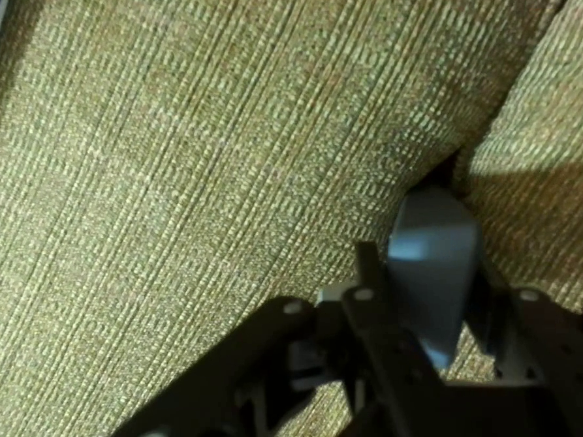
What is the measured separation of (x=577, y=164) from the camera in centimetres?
18.0

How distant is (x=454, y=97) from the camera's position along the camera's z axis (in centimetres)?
19.7

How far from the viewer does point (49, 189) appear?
0.738 ft

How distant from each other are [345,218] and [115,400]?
14.7 cm

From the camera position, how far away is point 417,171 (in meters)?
0.213

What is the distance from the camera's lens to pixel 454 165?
0.725 ft

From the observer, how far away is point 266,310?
11.8 centimetres

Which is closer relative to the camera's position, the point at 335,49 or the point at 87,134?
the point at 335,49

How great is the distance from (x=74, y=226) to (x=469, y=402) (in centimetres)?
19.3

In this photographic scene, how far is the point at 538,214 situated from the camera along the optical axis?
0.188 meters

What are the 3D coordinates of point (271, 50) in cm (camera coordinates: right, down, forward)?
(-0.8, -6.7, 19.4)

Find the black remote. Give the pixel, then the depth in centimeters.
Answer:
(435, 243), 14.1 centimeters

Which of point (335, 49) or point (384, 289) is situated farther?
point (335, 49)

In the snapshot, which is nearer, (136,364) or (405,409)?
(405,409)

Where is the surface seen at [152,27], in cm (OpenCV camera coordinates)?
(-5.6, -7.8, 20.1)

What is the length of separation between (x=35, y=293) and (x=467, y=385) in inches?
8.39

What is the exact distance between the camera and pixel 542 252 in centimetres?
18.5

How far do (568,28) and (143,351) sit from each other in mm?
235
